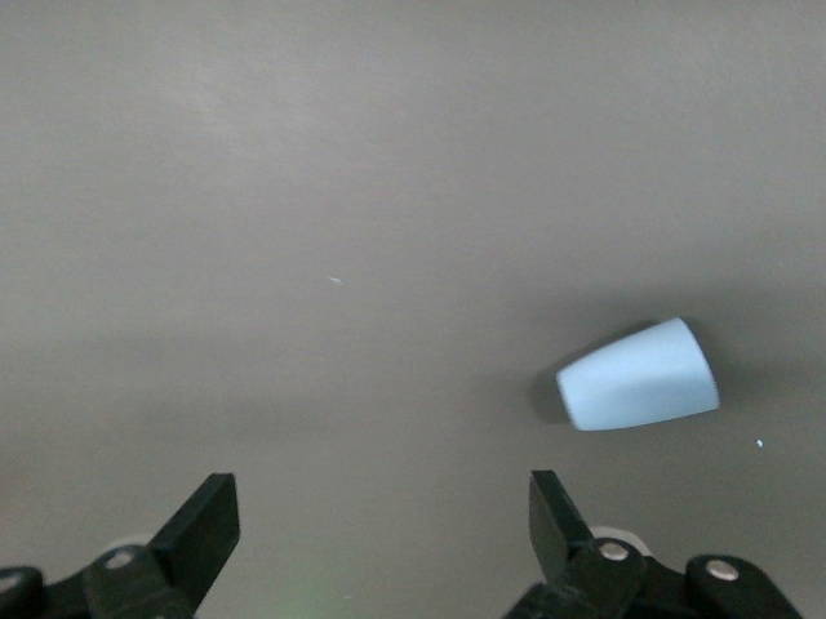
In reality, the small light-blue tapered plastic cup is 7 cm wide.
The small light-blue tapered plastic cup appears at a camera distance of 39 cm.
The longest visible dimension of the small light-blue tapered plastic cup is 11 cm.
